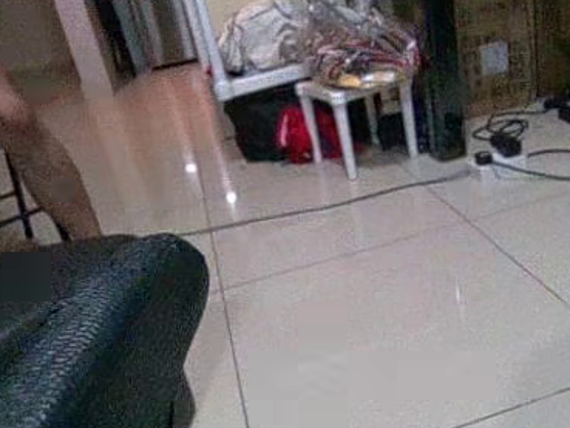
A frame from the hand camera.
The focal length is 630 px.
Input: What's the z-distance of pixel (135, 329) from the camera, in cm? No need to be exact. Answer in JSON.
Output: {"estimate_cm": 7}
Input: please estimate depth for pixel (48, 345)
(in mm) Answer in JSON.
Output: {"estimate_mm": 67}
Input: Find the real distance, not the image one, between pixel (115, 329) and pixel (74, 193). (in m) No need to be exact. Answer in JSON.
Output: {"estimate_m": 1.35}
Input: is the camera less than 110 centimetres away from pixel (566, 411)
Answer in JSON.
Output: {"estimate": true}
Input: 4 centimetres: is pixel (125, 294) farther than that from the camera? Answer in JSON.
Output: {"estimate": true}
